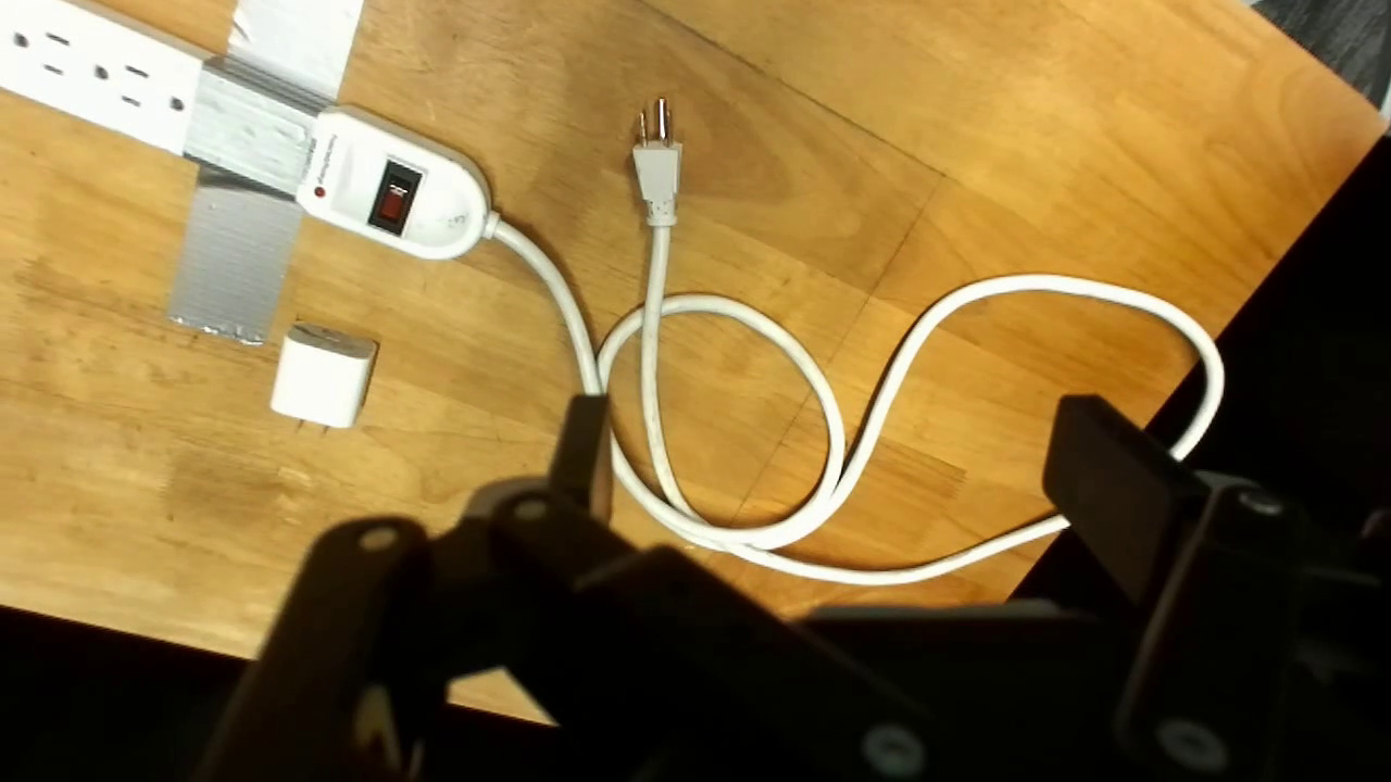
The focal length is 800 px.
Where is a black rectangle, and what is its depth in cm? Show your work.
Location: (398, 186)
Edge pixels: (383, 229), (405, 167)
Apparent size = √((405 − 383)² + (229 − 167)²) = 66 px
Actual size ≈ 3.0 cm
Distance from the camera = focal length × actual size ÷ apparent size = 800 × 3.0 ÷ 66 = 36.4 cm
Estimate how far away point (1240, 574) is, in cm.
10.1
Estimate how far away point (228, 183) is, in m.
0.380
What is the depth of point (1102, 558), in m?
0.141
